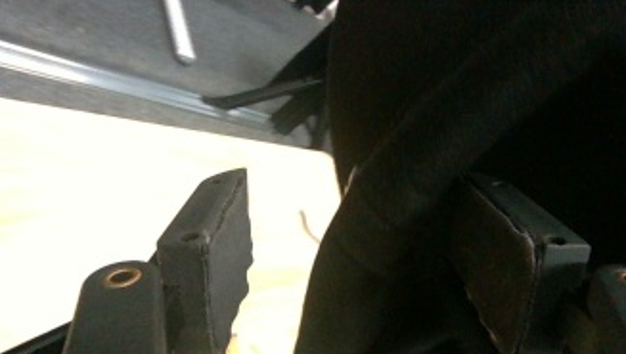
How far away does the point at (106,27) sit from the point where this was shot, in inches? 51.5 inches or so.
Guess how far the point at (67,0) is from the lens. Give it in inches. Its depth is about 49.3 inches.
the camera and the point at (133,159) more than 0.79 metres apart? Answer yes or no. No
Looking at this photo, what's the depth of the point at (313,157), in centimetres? Close to 65.4 centimetres.
